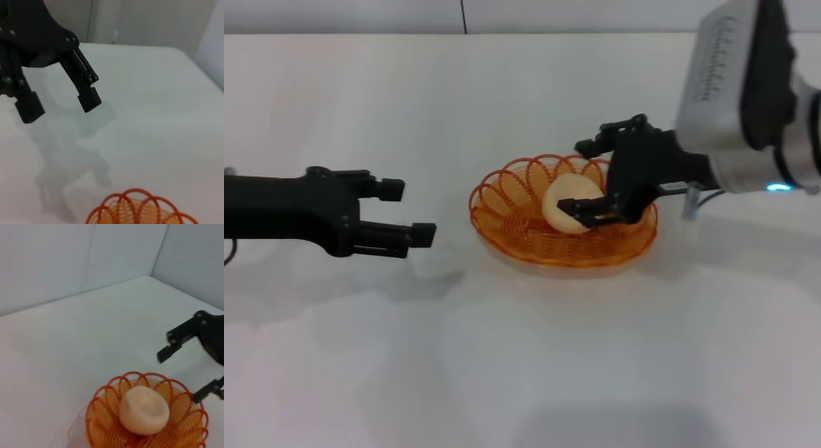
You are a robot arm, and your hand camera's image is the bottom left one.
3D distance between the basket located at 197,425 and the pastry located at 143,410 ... 7.7 centimeters
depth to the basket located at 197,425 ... 35.9 centimeters
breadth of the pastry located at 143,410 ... 5.9 centimeters
